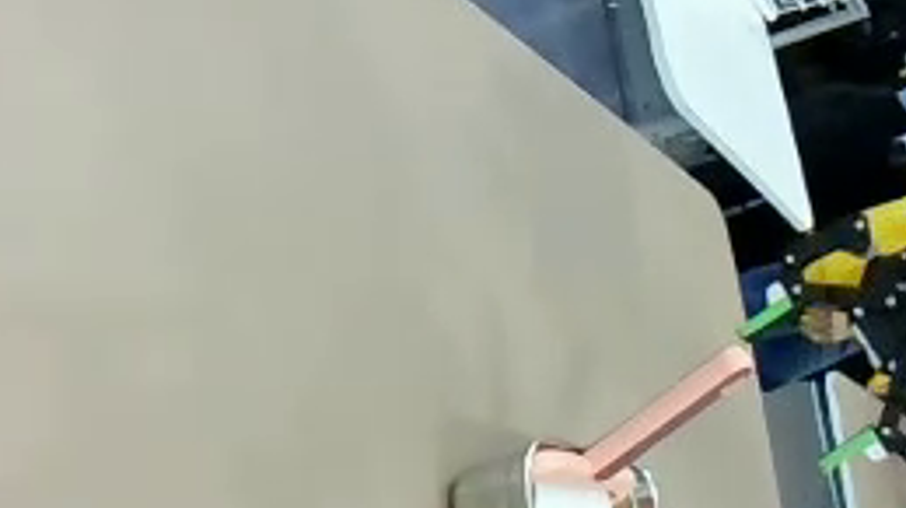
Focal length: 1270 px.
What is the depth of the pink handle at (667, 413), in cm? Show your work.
Actual size ≈ 11.6 cm
Opposite edges: (589, 471), (750, 353)
Size in the image = √((750 - 589)² + (471 - 353)²) = 200 px
Distance from the camera = focal length · actual size / size in the image = 1270 · 11.6 / 200 = 73.7 cm
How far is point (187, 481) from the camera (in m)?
0.514
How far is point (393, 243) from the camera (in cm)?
71.2
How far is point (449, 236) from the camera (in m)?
0.771
